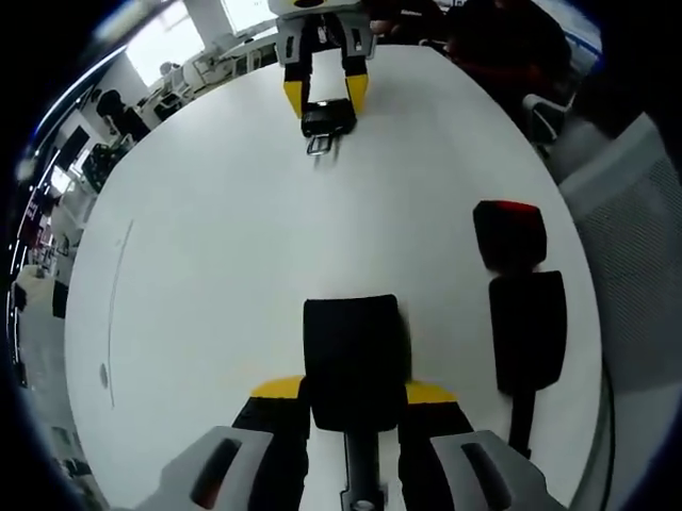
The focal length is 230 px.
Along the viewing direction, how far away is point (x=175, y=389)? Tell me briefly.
The distance from the camera to point (x=175, y=389) is 5.4 inches.
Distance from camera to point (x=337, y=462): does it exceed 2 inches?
Yep
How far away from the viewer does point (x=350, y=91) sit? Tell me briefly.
By my estimate, point (x=350, y=91) is 6.7 inches from the camera.
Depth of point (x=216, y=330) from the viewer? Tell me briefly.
The camera's distance to point (x=216, y=330) comes out to 5.9 inches.
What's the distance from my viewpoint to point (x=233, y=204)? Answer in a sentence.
The estimated depth of point (x=233, y=204) from the camera is 7.3 inches.
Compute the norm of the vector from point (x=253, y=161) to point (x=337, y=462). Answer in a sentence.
Measured in 3D, the distance from point (x=253, y=161) to point (x=337, y=462) is 10.9 inches.
